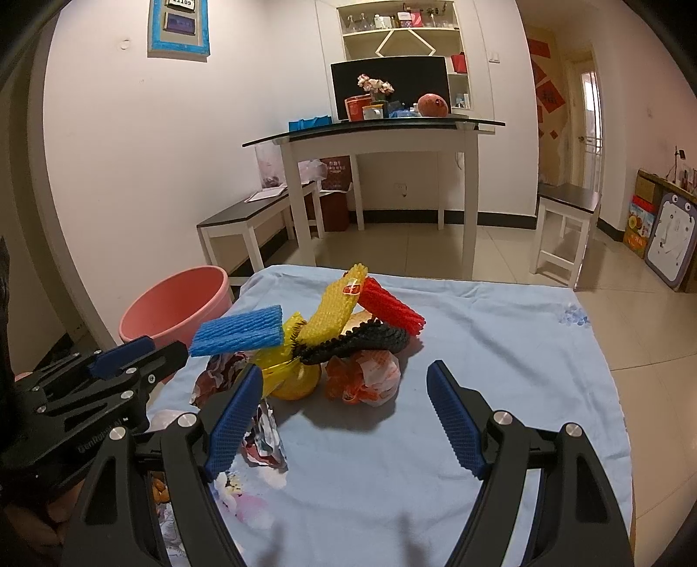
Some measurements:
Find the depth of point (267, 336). ~21.4 cm.
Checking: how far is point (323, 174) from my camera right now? ~164.8 cm.
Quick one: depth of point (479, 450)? ~6.1 cm.
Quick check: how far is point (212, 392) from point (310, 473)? ~11.5 cm.
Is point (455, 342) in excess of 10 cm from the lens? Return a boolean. True
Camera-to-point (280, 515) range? ~14.7 cm.
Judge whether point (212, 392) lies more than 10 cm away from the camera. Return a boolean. True
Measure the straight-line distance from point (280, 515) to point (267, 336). ~14.8 cm.
